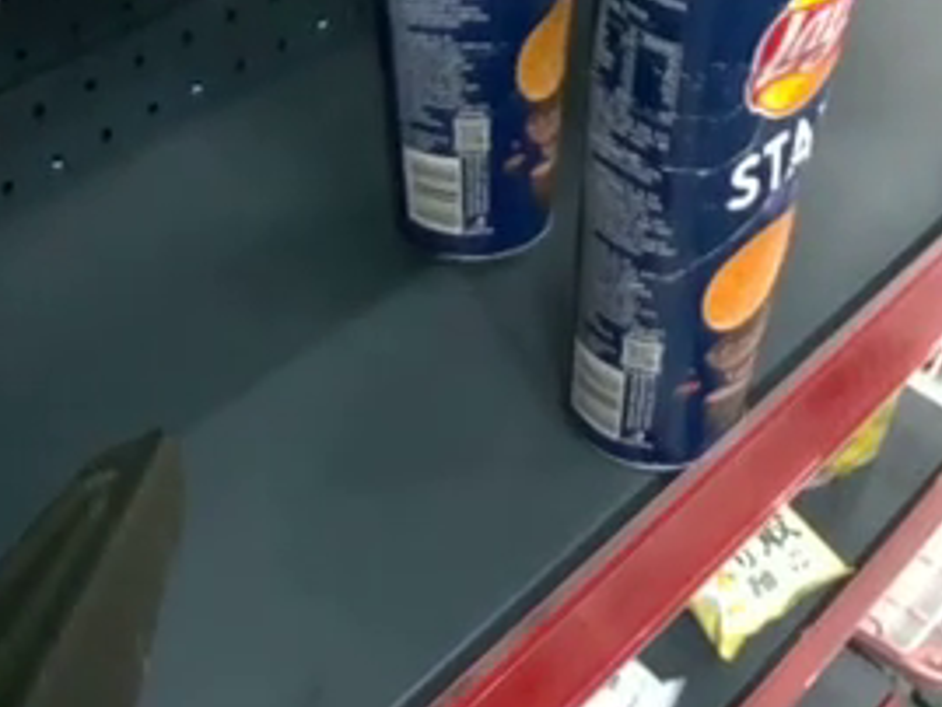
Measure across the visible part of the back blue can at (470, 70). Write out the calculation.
Actual span ≈ 6.9 cm
Edges: (386, 70), (569, 70)
Apparent span = 569 − 386 = 183 px
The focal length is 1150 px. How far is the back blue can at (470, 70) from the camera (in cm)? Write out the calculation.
Depth = focal length × actual span ÷ apparent span = 1150 × 6.9 ÷ 183 = 43.4 cm
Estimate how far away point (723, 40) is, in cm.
29.1
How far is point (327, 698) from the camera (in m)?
0.354
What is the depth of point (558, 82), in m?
0.441
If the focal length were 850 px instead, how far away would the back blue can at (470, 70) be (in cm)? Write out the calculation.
Depth = focal length × actual span ÷ apparent span = 850 × 6.9 ÷ 183 = 32.0 cm
